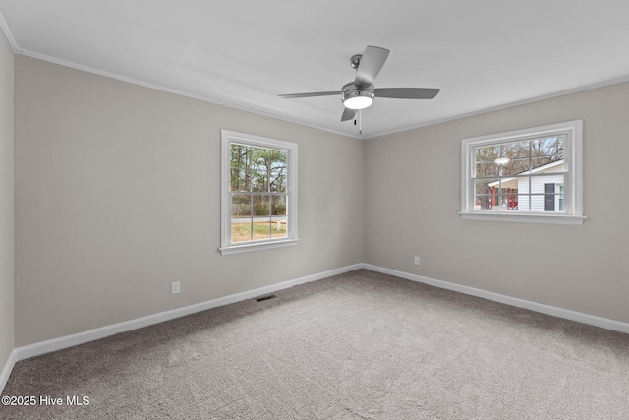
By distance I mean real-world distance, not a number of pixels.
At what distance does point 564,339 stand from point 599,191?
4.95 ft

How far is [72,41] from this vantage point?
2.09 meters

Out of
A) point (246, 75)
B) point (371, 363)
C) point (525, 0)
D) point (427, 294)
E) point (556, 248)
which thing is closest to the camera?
point (525, 0)

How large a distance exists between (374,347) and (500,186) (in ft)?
8.64

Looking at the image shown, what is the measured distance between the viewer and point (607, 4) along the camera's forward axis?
1.67 m

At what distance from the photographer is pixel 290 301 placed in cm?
353

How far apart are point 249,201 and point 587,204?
374 cm

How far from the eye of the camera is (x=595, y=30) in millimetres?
1925

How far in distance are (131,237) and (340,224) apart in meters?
3.02

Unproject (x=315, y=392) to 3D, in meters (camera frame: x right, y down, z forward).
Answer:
(0.01, 1.22, 1.88)

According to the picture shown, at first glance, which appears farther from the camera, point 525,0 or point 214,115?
point 214,115

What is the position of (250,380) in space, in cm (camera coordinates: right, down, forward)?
(-46, 121, 201)

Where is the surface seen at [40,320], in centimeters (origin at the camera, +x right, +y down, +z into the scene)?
(-223, 90, 230)

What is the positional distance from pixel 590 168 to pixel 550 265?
109cm

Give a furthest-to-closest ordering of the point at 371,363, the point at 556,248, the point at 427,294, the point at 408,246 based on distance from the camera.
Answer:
the point at 408,246
the point at 427,294
the point at 556,248
the point at 371,363

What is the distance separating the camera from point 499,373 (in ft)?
6.85

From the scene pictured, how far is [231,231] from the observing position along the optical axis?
11.5ft

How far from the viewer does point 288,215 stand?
4.11 m

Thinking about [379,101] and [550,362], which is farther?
[379,101]

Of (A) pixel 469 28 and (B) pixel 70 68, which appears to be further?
(B) pixel 70 68

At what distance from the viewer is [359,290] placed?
3943 mm

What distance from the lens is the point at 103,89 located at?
256 centimetres

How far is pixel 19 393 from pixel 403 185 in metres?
4.56
